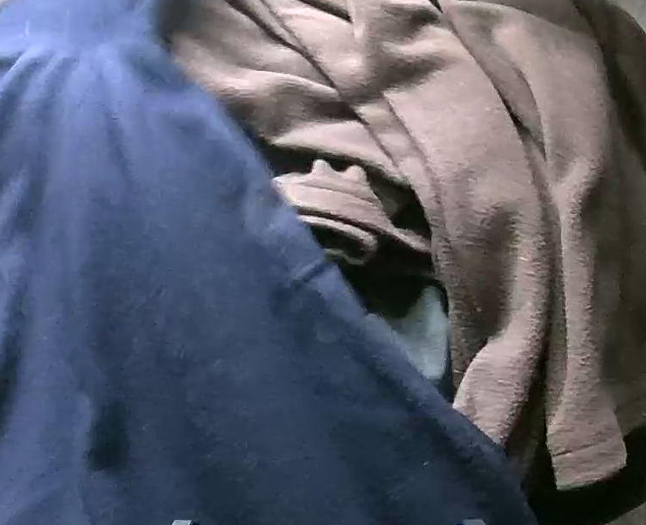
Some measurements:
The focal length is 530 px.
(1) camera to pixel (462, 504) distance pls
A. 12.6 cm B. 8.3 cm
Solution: A
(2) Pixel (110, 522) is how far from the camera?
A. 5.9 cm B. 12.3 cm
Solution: B
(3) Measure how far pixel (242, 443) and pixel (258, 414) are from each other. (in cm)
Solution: 0.9 cm
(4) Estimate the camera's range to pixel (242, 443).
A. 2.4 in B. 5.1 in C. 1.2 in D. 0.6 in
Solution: B
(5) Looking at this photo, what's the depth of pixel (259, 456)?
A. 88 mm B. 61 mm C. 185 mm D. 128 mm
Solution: D
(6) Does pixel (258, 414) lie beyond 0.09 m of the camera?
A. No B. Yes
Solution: B
